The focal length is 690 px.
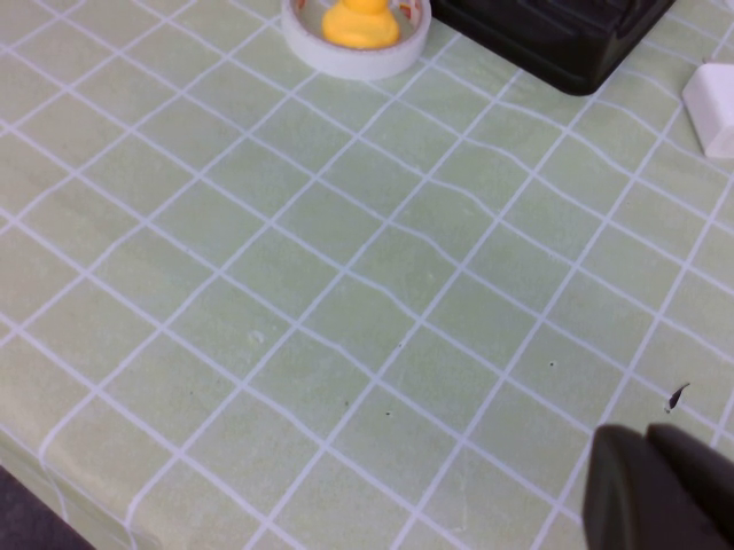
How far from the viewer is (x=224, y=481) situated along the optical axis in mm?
289

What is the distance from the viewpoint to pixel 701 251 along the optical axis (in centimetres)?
38.2

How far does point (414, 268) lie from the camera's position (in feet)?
1.160

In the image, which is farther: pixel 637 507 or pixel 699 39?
pixel 699 39

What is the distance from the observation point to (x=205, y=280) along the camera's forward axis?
0.336 meters

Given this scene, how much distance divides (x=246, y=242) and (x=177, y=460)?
11.3 cm

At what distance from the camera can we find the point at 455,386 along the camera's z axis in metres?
0.323

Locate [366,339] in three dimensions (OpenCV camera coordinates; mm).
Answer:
(1, 24, 330)

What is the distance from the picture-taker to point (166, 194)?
14.16 inches

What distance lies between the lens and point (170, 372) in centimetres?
31.0

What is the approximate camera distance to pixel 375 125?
402mm

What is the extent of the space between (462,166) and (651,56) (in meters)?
0.173

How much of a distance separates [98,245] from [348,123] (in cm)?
15.4

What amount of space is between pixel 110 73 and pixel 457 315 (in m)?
0.239

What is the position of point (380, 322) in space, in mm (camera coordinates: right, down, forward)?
(8, 16, 336)

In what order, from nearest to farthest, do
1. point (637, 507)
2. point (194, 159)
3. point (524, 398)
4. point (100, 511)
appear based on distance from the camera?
point (637, 507) → point (100, 511) → point (524, 398) → point (194, 159)

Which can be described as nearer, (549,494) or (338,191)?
(549,494)

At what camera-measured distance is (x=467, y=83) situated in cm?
42.9

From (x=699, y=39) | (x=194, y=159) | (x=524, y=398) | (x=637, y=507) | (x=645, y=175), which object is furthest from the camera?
(x=699, y=39)

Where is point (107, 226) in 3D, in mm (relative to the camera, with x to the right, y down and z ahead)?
(-127, -32, 345)

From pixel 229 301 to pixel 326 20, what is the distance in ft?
0.656

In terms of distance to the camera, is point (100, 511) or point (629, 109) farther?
point (629, 109)

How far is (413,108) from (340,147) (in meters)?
0.056
